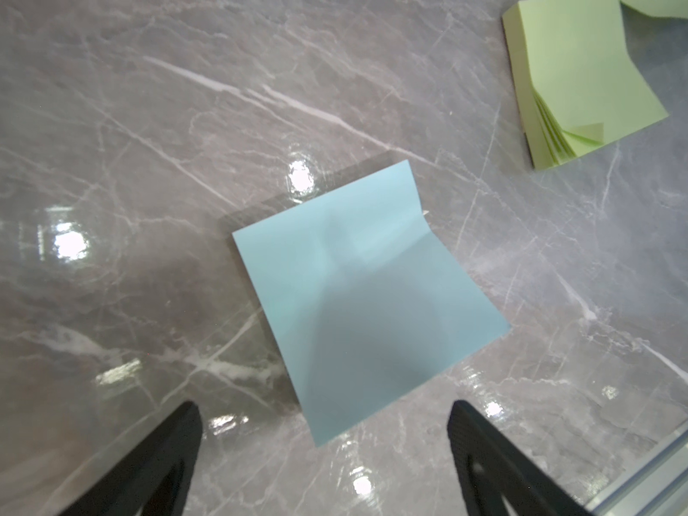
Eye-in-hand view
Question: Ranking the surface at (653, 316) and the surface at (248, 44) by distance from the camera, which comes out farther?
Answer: the surface at (653, 316)

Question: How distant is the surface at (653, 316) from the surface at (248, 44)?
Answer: roughly 0.293 m

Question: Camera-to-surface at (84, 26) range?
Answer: roughly 0.089 m

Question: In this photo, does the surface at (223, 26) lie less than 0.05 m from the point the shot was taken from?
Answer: no

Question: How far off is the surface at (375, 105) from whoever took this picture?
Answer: roughly 0.128 m

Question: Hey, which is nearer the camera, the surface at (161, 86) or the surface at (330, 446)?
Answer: the surface at (161, 86)

